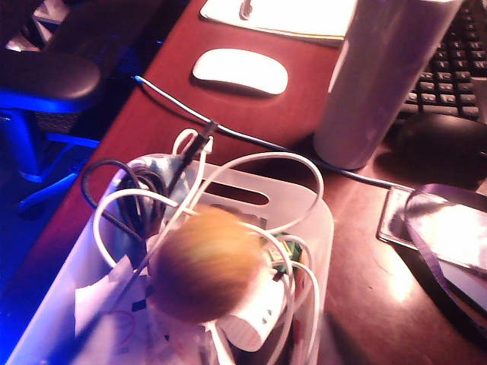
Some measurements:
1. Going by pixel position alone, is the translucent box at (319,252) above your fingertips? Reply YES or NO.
YES.
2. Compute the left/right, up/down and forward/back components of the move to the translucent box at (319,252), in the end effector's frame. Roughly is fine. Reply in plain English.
Move 5 centimetres right, 7 centimetres down and 10 centimetres forward.
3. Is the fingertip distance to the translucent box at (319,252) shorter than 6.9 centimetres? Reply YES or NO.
NO
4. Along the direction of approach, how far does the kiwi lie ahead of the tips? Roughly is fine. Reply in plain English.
7 centimetres or so.
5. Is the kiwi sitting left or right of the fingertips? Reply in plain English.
left
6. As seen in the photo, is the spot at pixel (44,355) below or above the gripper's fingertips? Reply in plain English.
In the photo, the spot at pixel (44,355) is below the gripper's fingertips.
